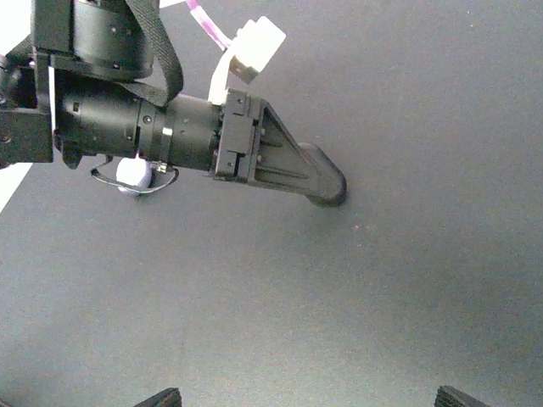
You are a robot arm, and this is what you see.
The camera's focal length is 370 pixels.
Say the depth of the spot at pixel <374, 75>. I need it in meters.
0.404 metres

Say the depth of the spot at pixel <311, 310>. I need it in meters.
0.305 metres

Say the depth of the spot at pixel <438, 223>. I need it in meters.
0.290 metres

